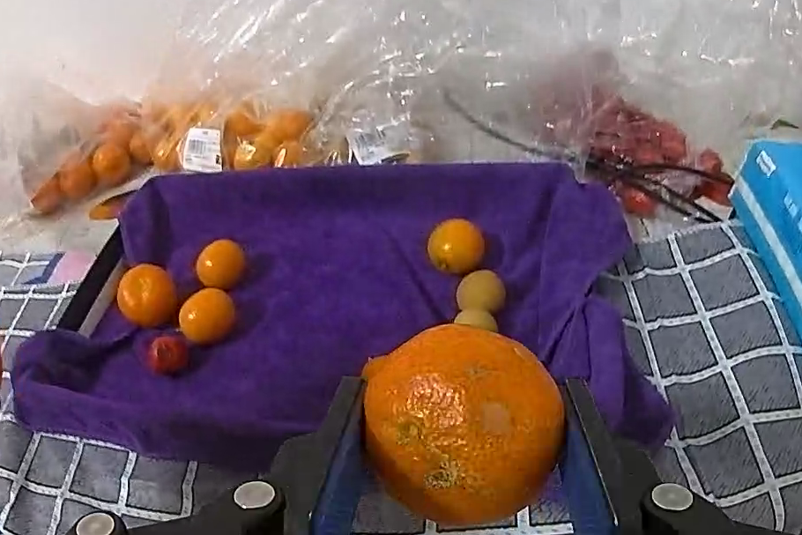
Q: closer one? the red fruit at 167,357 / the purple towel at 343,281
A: the red fruit
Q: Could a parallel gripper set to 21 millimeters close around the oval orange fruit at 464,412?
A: no
